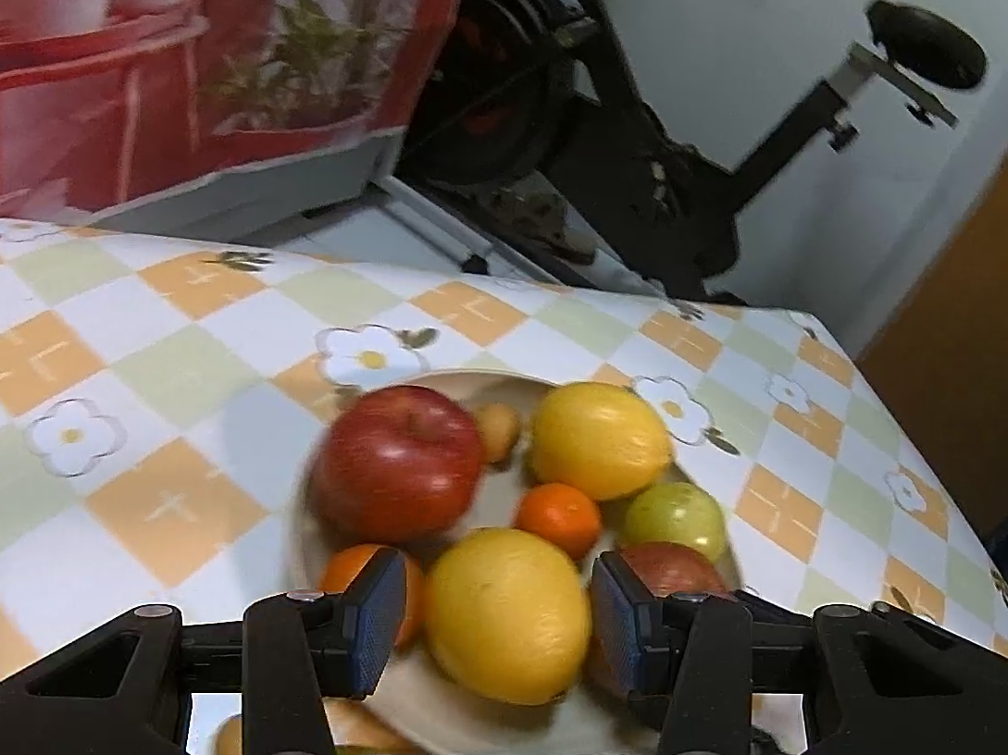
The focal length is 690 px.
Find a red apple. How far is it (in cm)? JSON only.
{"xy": [398, 468], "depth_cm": 23.2}
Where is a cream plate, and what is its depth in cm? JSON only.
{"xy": [418, 701], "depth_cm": 22.7}
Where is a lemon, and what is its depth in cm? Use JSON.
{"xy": [506, 601], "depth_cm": 21.1}
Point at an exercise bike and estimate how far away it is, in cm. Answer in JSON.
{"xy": [501, 113], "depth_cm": 122.7}
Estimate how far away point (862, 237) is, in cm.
120.4
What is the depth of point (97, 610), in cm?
20.8
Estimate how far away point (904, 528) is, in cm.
40.1
